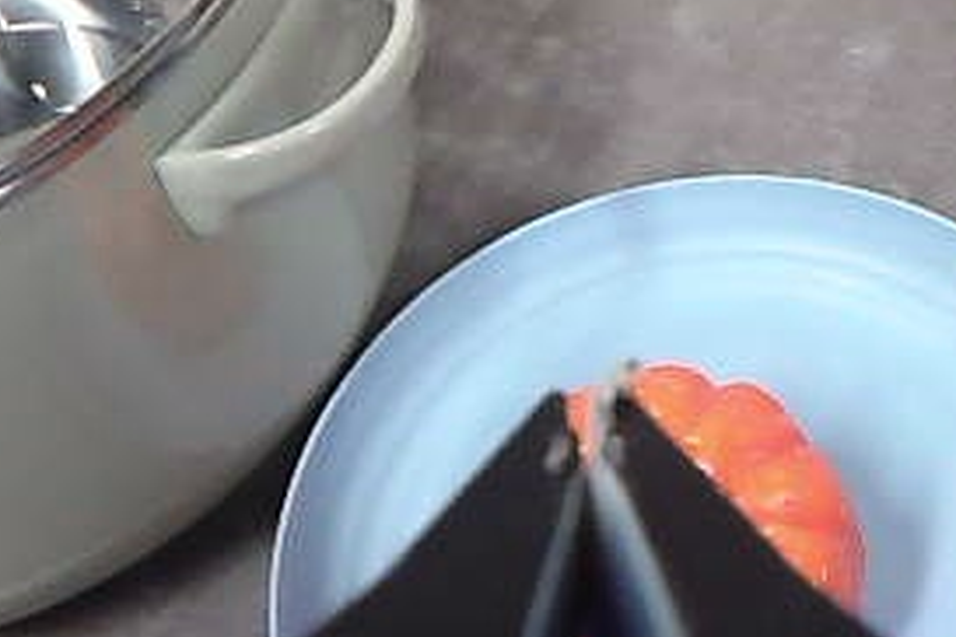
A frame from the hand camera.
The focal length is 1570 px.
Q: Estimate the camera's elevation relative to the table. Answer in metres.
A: It's 0.338 m up.
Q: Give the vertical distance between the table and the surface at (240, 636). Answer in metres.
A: It's 0.000 m up.
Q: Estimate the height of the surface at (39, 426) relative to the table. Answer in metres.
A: It's 0.082 m up.
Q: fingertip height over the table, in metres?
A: The drop is 0.224 m.
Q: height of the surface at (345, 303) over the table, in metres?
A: It's 0.043 m up.
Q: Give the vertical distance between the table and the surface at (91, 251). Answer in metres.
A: It's 0.113 m up.
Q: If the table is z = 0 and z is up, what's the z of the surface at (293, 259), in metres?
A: Its height is 0.073 m.
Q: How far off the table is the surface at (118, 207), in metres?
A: It's 0.118 m up.
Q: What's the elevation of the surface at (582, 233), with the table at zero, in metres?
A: It's 0.020 m up.
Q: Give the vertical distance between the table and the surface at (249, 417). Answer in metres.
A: Its height is 0.043 m.
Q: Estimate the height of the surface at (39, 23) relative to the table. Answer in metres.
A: It's 0.050 m up.
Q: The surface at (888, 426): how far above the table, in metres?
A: It's 0.000 m up.
